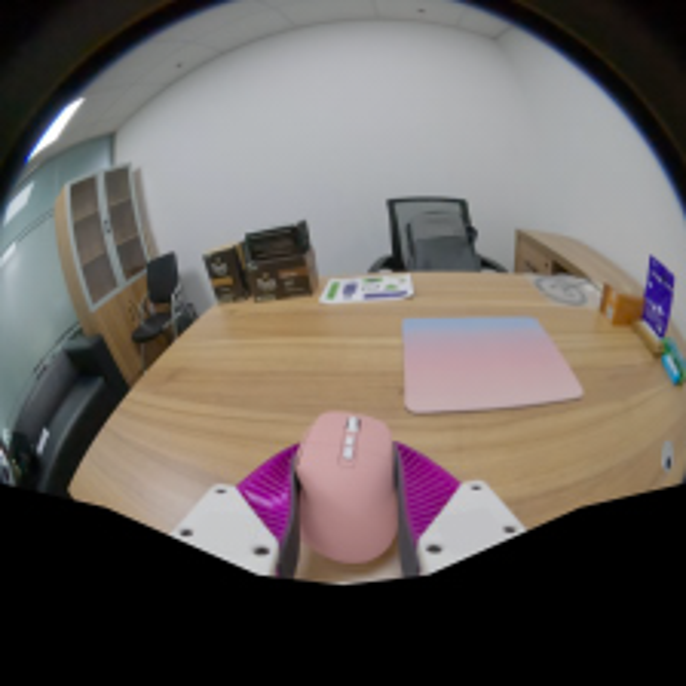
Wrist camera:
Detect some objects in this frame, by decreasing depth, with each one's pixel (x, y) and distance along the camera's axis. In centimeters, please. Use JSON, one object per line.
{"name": "black chair", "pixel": [163, 286], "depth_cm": 178.0}
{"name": "black chair", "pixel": [427, 231], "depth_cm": 110.4}
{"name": "black cardboard box", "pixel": [225, 264], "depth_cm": 60.3}
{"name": "black cardboard box", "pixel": [271, 277], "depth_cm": 58.8}
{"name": "white paper sheet", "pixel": [396, 286], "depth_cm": 58.7}
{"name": "black cardboard box", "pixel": [280, 243], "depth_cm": 55.2}
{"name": "pink blue mouse pad", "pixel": [451, 365], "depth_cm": 34.3}

